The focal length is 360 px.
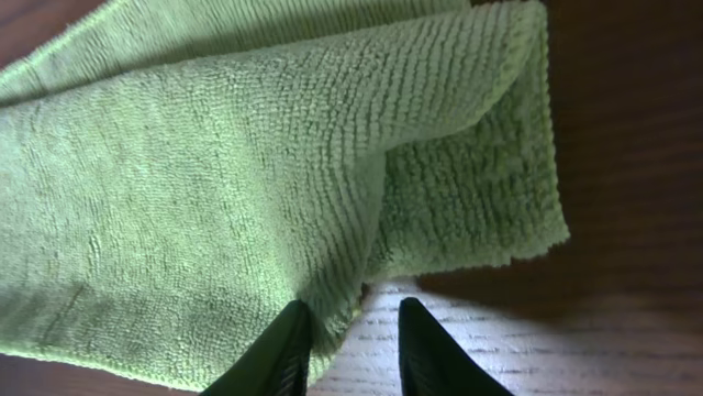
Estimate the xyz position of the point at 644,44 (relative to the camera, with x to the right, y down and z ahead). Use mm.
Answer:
(61, -32, 73)

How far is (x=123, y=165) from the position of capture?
125 mm

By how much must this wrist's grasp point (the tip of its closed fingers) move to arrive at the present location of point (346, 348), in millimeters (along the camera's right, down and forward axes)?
(0, 15, 23)

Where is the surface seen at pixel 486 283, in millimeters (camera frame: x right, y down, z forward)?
(37, 23, 95)

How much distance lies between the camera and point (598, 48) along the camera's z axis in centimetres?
7.6

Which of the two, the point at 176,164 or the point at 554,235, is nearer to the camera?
the point at 554,235

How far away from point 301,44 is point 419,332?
7.4 cm

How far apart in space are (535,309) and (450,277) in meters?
0.02

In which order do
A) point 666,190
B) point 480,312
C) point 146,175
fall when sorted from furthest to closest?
point 146,175 > point 480,312 > point 666,190

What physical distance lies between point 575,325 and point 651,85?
5.8 centimetres

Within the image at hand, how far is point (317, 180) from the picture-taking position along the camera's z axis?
0.288ft

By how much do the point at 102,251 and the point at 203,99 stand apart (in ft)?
0.29

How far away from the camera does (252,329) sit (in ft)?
0.38

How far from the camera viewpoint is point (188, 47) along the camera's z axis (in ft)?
0.40

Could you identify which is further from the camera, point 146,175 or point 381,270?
point 146,175

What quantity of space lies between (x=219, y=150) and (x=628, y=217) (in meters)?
0.11

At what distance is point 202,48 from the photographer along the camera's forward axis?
0.12 metres

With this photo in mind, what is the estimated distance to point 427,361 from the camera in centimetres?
6.5

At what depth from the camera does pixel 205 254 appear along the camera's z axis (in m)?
0.12

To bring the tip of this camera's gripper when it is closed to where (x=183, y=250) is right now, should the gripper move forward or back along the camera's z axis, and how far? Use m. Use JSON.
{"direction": "forward", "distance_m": 0.029}

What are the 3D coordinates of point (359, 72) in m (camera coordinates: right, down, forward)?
(0.003, -0.028, 0.080)

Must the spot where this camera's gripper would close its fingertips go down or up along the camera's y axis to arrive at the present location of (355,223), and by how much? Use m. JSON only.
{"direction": "up", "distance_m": 0.028}

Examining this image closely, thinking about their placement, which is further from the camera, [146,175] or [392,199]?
[146,175]

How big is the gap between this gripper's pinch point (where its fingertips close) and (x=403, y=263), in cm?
2.3

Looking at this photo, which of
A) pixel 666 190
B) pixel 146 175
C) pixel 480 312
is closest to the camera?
pixel 666 190

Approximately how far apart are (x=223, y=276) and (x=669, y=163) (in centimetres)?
12.4

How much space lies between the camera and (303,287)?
9.9 centimetres
